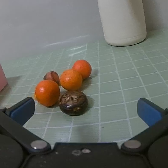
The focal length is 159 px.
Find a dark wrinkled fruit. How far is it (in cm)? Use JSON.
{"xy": [73, 103], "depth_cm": 21.2}
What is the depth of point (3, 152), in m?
0.047
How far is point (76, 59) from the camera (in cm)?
41.9
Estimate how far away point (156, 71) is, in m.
0.271
